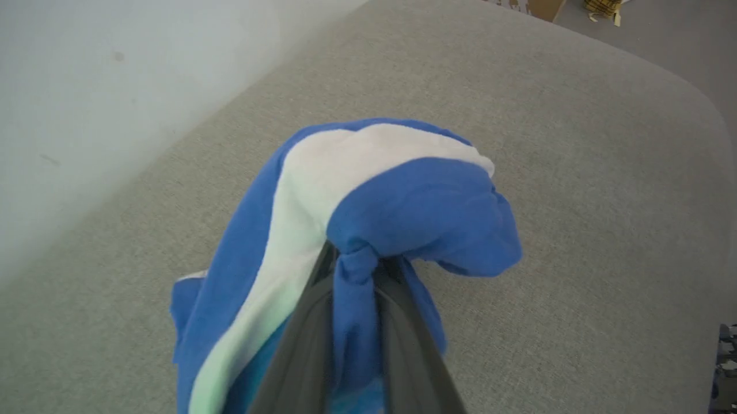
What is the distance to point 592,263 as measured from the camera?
214 mm

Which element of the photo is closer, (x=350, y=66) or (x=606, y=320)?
(x=606, y=320)

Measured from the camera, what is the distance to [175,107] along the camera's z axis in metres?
0.336

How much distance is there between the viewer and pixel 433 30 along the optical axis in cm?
40.0

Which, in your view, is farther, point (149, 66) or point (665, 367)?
point (149, 66)

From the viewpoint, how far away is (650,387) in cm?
17.8

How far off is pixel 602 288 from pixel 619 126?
0.187 meters

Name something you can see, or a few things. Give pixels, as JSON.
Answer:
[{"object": "garment", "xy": [403, 196]}]

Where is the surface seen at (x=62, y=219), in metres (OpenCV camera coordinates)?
(-0.353, 0.024, 0.309)

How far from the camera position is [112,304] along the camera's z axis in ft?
0.679

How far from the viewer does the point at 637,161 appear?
10.48 inches

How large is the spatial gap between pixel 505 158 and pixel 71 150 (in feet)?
1.427

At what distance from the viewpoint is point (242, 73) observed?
1.230 feet

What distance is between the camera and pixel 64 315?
204mm

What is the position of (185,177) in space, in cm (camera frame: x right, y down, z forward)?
(-18.0, -2.1, 27.7)

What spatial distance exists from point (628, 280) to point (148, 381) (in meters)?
0.350

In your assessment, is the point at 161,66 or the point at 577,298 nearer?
the point at 577,298

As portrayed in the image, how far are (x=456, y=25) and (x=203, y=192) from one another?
15.90 inches
